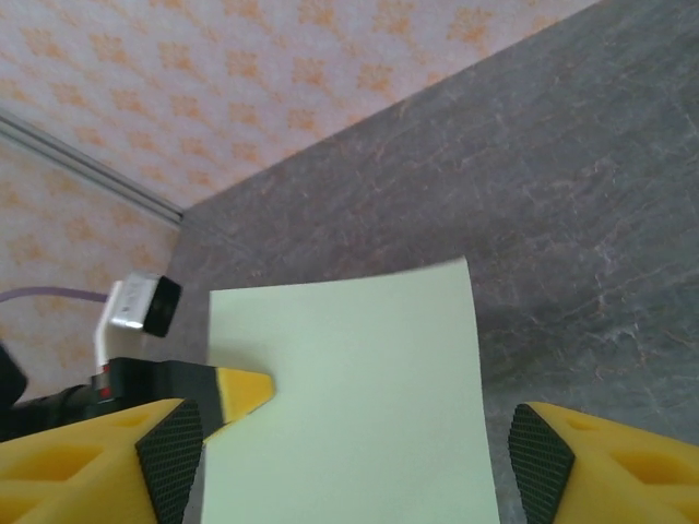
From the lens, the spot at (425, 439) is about 24.4 cm away.
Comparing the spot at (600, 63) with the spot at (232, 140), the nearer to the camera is the spot at (600, 63).
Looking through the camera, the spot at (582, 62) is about 44.3 cm away.
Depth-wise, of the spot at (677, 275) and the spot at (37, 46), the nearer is the spot at (677, 275).
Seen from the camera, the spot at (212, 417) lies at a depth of 26.3 cm.
